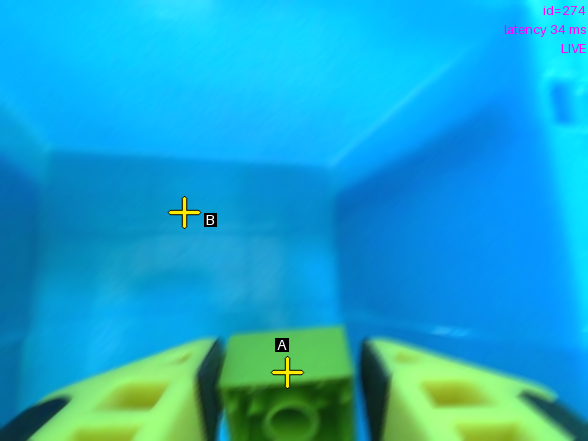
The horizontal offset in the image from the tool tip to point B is 46 mm left.
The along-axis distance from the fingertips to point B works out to 74 mm.
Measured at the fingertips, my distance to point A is 12 mm.
